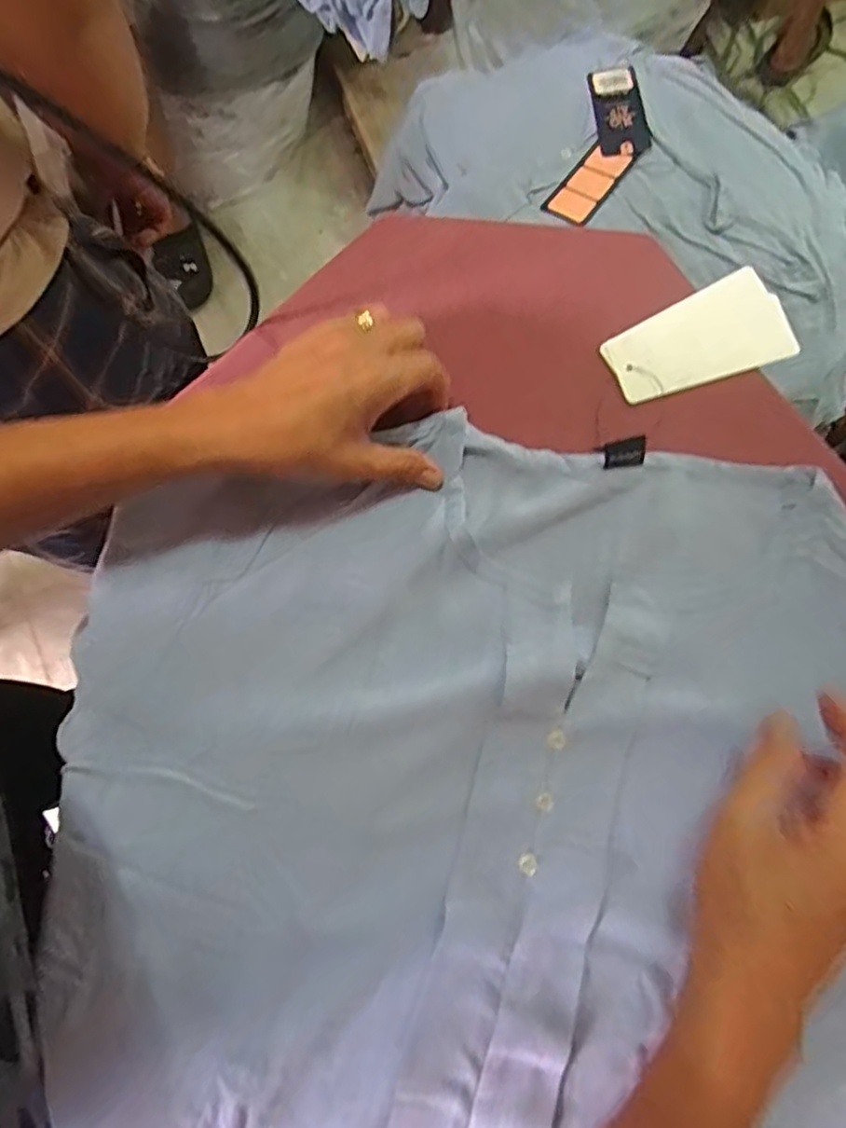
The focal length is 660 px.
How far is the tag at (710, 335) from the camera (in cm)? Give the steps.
Edges: (619, 387), (781, 306)
Actual size ≈ 11.6 cm
Size in pixels = √((781 − 619)² + (387 − 306)²) = 181 px
Depth = focal length × actual size / size in pixels = 660 × 11.6 / 181 = 42.3 cm
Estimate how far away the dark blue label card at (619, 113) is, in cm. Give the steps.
Edges: (621, 66), (635, 160)
Actual size ≈ 8.9 cm
Size in pixels = √((635 − 621)² + (160 − 66)²) = 95 px
Depth = focal length × actual size / size in pixels = 660 × 8.9 / 95 = 61.8 cm
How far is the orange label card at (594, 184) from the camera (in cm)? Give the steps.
Edges: (626, 141), (563, 221)
Actual size ≈ 9.1 cm
Size in pixels = √((626 − 563)² + (221 − 141)²) = 102 px
Depth = focal length × actual size / size in pixels = 660 × 9.1 / 102 = 58.9 cm
